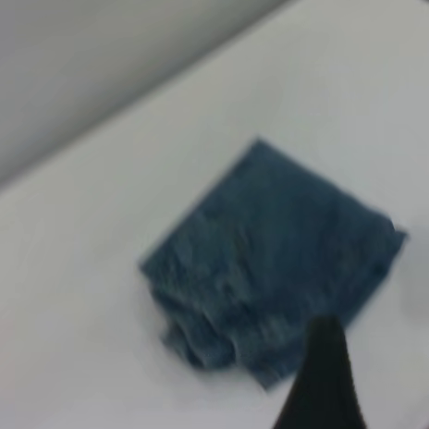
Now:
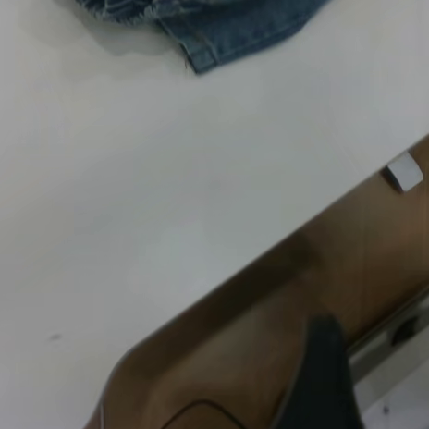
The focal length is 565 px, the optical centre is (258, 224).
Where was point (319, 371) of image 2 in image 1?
on the gripper
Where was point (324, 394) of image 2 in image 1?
on the gripper
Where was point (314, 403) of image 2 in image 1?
on the gripper
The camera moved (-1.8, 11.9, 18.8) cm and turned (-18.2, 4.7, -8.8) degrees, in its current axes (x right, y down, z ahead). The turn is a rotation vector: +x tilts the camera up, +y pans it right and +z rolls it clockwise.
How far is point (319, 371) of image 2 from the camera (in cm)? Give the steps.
Match in image 1: it moves with the camera, so can't triangulate
Depth by eye ≈ 10.1 cm
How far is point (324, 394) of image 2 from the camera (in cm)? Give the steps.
Match in image 1: it moves with the camera, so can't triangulate
Depth by eye ≈ 9.4 cm
